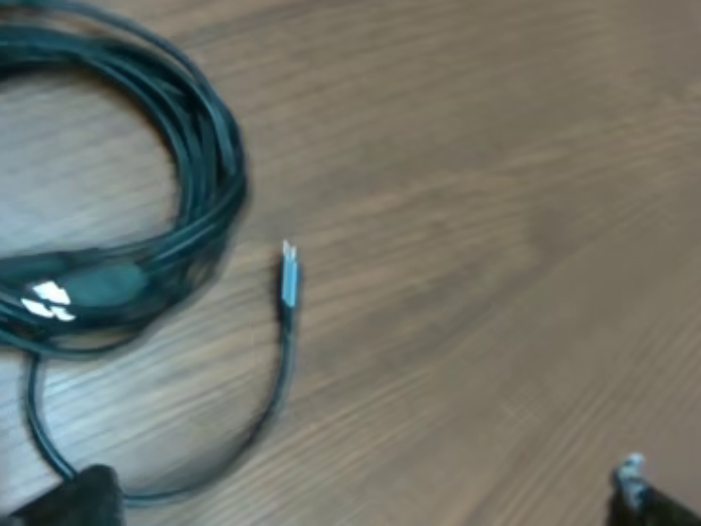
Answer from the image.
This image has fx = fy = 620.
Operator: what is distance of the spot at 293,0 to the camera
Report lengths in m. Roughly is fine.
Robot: 0.33
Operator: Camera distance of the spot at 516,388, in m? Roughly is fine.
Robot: 0.35
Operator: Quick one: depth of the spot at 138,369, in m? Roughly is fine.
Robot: 0.24
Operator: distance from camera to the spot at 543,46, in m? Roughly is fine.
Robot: 0.45
